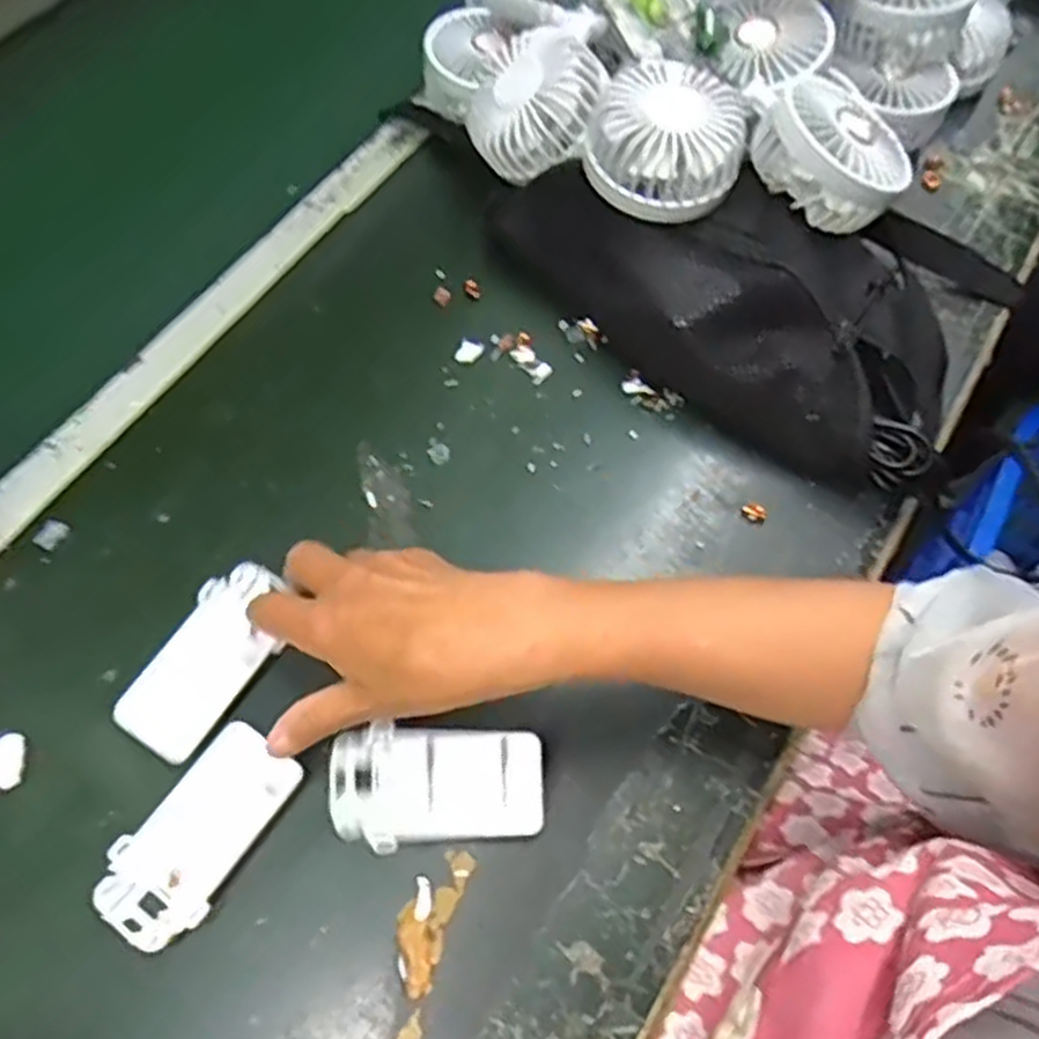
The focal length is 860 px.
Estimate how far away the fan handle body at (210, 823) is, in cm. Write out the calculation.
Opposite edges: (265, 738), (115, 931)
Actual span ≈ 10.9 cm
Span in pixels = √((265 - 115)² + (931 - 738)²) = 244 px
Distance = focal length × actual span / span in pixels = 860 × 10.9 / 244 = 38.4 cm
